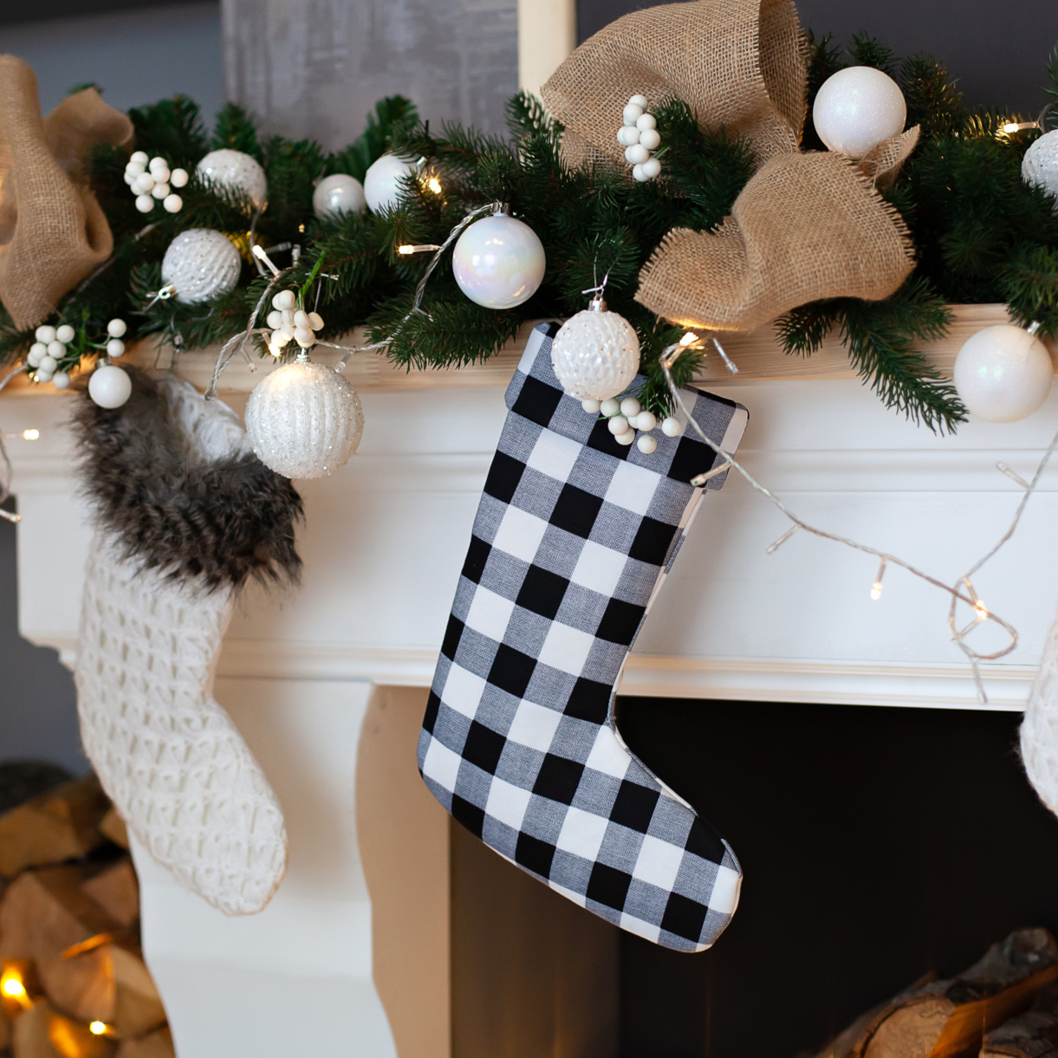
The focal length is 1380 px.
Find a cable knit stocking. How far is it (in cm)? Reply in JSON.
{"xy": [175, 645], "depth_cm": 109.8}
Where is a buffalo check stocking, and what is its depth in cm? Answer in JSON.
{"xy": [569, 663], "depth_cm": 97.8}
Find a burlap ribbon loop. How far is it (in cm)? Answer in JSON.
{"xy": [13, 238], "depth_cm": 104.5}
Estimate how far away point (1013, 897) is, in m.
1.336
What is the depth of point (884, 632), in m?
1.020
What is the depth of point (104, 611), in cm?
113.4
